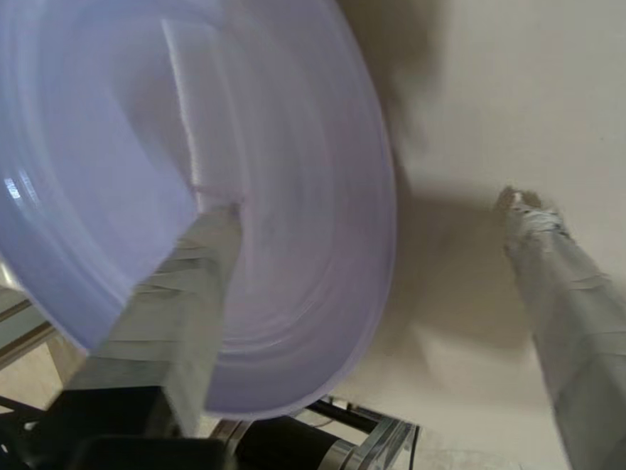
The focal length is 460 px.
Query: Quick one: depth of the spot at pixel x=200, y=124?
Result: It's about 18 centimeters away.
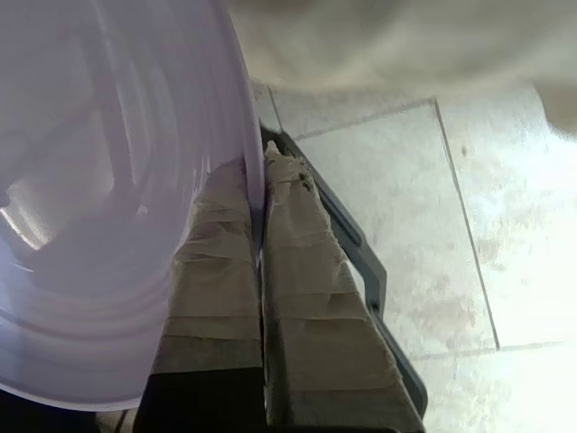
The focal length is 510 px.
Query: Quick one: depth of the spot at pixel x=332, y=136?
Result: It's about 69 centimeters away.
